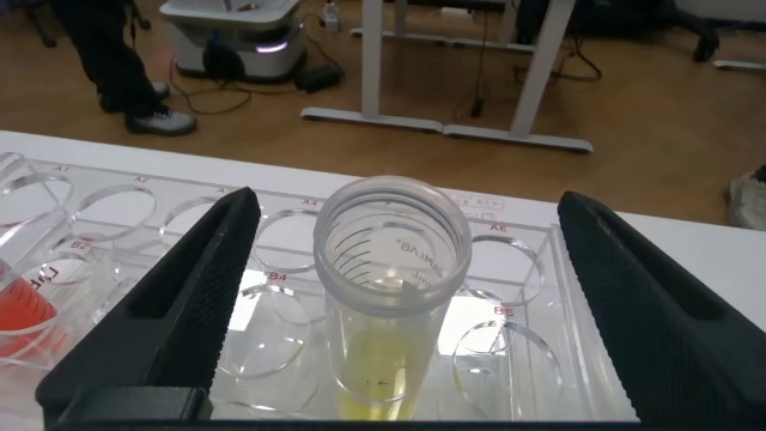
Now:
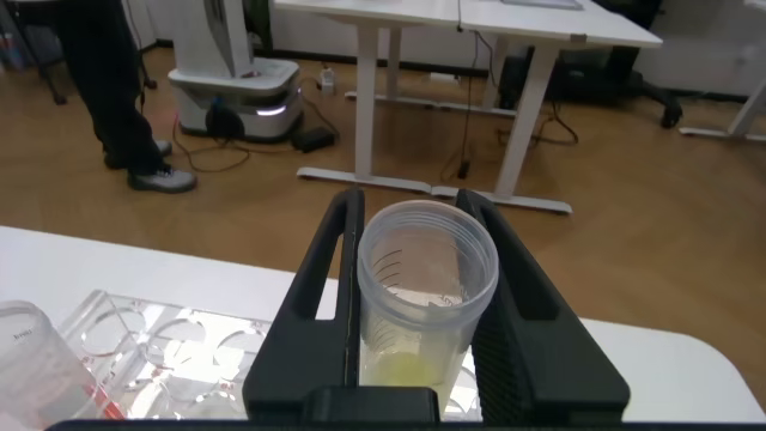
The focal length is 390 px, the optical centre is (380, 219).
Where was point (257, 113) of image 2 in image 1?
[257, 50]
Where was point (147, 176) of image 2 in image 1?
[145, 118]
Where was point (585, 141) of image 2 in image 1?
[609, 77]
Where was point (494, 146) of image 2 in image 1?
[511, 83]
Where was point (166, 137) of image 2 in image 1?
[163, 78]
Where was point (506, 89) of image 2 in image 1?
[524, 23]
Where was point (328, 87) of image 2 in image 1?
[332, 24]
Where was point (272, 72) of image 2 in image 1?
[271, 5]
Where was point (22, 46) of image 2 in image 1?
out of view
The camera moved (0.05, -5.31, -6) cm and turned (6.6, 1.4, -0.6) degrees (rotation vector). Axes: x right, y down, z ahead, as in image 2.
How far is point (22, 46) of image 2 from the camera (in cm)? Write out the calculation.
Match in image 1: out of view, so can't triangulate
Depth ≈ 253.3 cm
